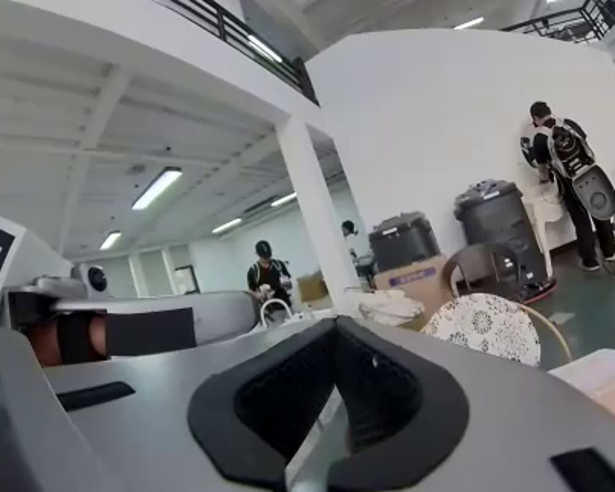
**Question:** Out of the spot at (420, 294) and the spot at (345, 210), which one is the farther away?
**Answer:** spot at (345, 210)

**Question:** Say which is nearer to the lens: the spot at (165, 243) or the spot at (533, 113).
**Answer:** spot at (533, 113)

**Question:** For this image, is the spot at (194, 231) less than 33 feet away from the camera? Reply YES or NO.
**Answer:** YES

